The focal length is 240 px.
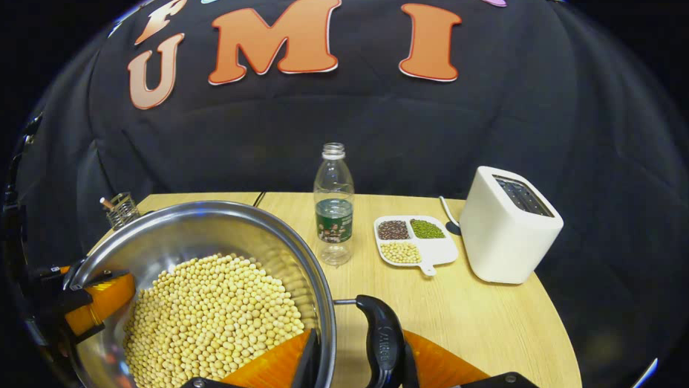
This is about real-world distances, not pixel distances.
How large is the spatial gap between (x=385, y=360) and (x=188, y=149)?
0.817 meters

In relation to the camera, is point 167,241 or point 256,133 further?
point 256,133

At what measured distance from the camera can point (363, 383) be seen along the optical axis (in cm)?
20.2

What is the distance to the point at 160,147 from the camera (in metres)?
0.647

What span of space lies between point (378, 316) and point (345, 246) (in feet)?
0.932

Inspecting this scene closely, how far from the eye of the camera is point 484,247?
345mm

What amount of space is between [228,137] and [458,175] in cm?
69.2

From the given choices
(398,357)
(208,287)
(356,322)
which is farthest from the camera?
(356,322)

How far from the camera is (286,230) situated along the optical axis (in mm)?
174

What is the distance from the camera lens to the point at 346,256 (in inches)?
16.20

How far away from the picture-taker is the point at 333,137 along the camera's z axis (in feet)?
2.190

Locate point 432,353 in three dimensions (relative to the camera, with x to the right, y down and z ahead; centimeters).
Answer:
(4.3, 8.2, 8.6)

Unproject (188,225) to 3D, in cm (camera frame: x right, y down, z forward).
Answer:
(-15.9, 2.7, 21.2)

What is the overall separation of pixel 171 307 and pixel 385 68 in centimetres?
68.5

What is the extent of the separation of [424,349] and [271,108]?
0.686 meters

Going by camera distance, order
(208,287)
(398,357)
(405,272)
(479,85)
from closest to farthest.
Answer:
(398,357), (208,287), (405,272), (479,85)

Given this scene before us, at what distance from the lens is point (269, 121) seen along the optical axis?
64.3 cm

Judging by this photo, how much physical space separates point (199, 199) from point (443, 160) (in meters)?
0.746

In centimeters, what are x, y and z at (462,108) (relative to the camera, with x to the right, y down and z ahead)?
(31.7, -28.7, 58.7)

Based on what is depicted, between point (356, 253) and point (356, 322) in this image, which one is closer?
point (356, 322)

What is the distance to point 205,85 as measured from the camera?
0.564m

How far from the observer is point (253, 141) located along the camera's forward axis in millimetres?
671

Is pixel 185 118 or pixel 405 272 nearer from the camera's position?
pixel 405 272
